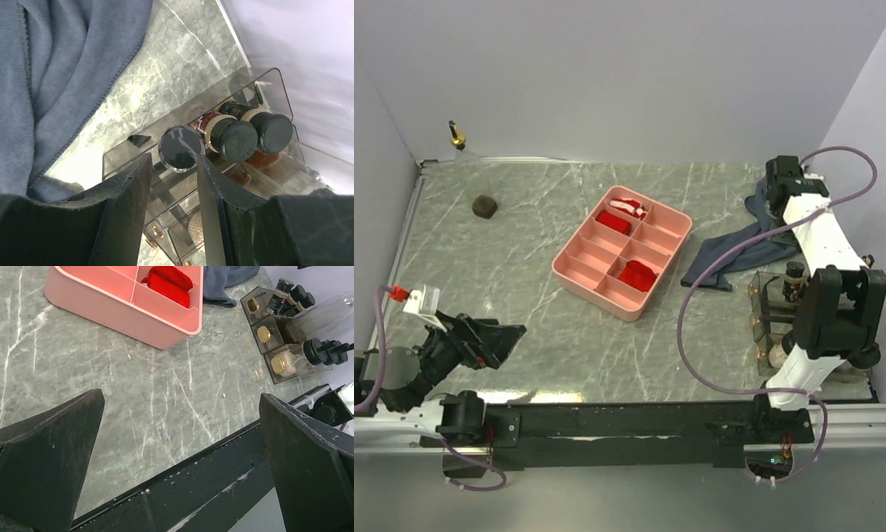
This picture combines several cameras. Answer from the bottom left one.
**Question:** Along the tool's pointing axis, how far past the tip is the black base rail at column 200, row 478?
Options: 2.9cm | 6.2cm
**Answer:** 6.2cm

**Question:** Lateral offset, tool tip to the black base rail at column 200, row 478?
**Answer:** 1.8cm to the right

